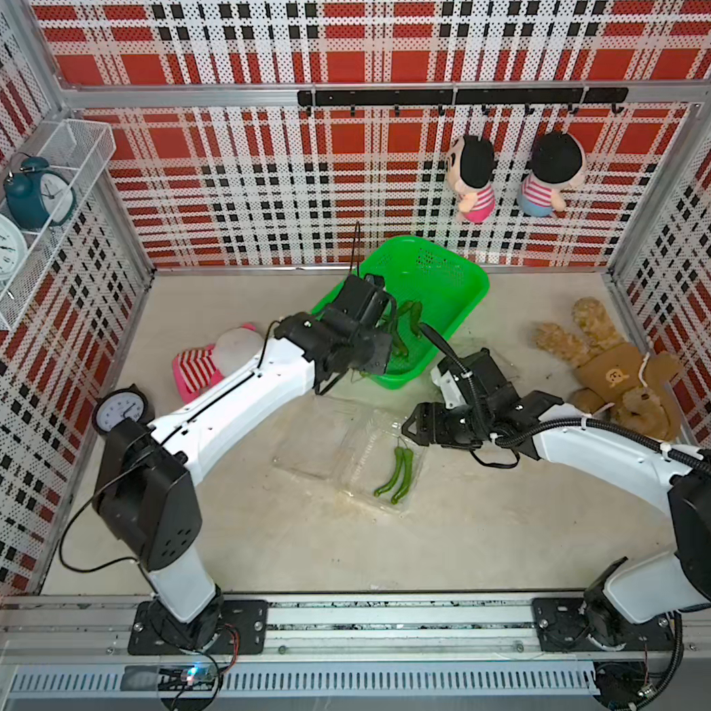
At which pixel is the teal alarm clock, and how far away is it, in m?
(37, 195), 0.723 m
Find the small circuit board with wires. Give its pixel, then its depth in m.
(174, 678), 0.731 m
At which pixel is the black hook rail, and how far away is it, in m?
(441, 100), 0.904 m
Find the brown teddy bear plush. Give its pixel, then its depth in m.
(626, 384), 0.933 m
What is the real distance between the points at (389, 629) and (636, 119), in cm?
102.3
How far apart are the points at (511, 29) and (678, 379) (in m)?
0.778
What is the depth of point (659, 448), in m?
0.487
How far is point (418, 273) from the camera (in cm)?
120.8
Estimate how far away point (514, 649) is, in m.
0.742
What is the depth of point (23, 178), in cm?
71.5
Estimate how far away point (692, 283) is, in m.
1.010
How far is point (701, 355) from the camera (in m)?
0.980
